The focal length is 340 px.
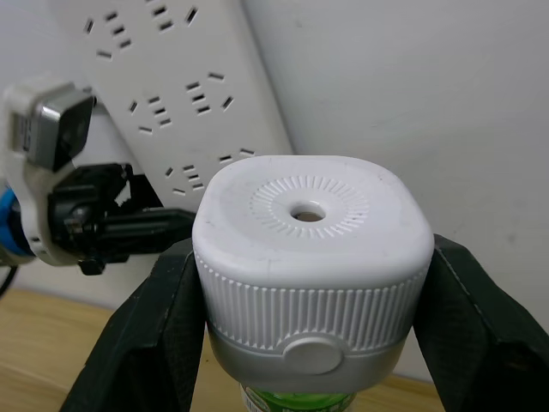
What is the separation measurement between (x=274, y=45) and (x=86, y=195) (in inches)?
5.75

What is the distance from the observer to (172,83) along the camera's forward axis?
0.186m

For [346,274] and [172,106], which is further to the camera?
[172,106]

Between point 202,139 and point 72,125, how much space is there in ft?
0.227

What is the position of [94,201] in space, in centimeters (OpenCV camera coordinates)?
(-10.4, -0.3, 19.0)

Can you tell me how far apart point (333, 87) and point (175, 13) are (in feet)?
0.336

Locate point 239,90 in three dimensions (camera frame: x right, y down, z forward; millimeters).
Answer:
(-20, -66, 187)

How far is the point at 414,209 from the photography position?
82 millimetres

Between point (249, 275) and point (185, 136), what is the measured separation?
0.514ft

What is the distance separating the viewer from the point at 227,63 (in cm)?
17.9

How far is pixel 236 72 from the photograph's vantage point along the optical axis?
0.595ft

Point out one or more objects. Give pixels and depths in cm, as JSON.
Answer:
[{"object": "mosquito repellent heater", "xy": [310, 269], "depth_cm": 6.4}]

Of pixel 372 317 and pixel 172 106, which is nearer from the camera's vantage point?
pixel 372 317

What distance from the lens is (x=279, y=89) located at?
8.84 inches

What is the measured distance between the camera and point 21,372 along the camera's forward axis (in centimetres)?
42.6

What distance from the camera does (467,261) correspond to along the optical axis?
7.3 centimetres

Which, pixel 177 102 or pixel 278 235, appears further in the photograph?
pixel 177 102

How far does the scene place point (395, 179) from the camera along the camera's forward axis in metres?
0.097
